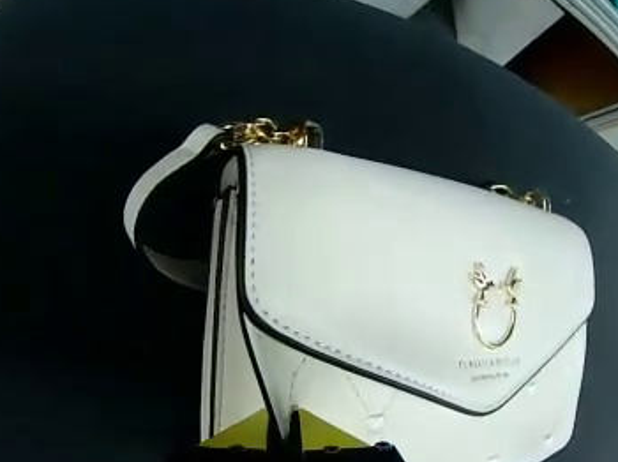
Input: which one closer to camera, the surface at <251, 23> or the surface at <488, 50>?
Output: That's the surface at <251, 23>.
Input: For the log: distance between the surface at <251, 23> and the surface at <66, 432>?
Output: I'd say 241 mm.
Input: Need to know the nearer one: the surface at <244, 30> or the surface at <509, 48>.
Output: Pretty sure it's the surface at <244, 30>.
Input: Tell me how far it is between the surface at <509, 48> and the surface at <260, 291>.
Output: Estimated: 1283 mm.
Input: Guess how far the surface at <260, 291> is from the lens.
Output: That's 102 mm.
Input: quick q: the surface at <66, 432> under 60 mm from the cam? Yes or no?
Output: no
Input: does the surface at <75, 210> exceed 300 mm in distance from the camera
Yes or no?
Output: no
